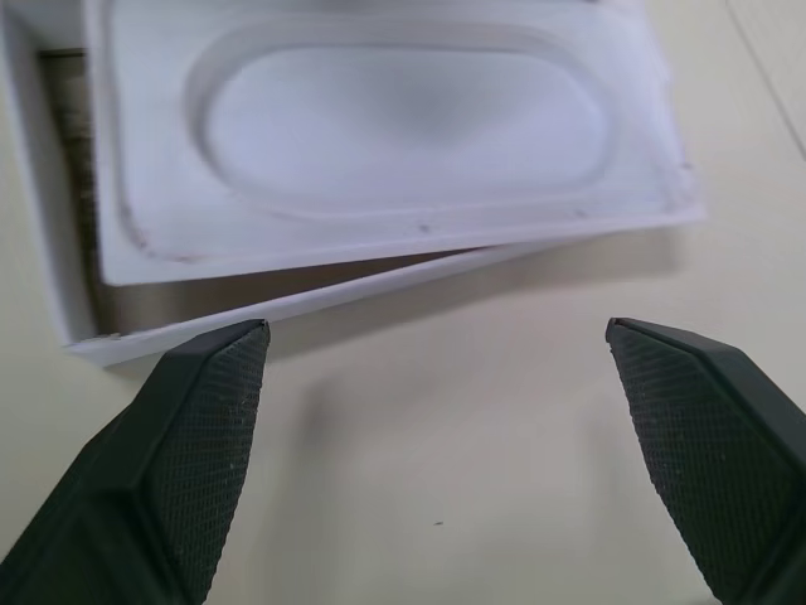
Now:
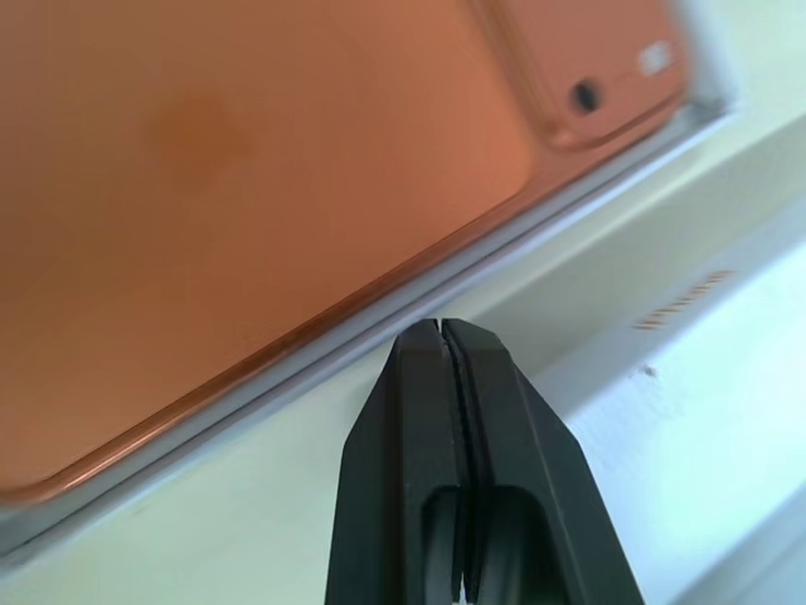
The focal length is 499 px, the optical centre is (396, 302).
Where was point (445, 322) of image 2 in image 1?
on the gripper
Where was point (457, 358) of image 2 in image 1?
on the gripper
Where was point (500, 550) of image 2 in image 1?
on the gripper
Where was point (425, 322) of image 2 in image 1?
on the gripper
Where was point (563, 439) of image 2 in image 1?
on the gripper
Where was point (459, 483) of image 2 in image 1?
on the gripper
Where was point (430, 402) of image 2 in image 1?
on the gripper
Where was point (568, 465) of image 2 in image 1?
on the gripper
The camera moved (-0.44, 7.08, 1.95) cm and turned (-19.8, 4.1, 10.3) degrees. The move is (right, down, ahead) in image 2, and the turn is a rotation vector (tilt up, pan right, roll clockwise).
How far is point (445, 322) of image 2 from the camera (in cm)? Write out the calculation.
Match in image 1: it moves with the camera, so can't triangulate
Depth ≈ 8.5 cm
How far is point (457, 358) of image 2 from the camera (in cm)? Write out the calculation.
Match in image 1: it moves with the camera, so can't triangulate
Depth ≈ 7.6 cm
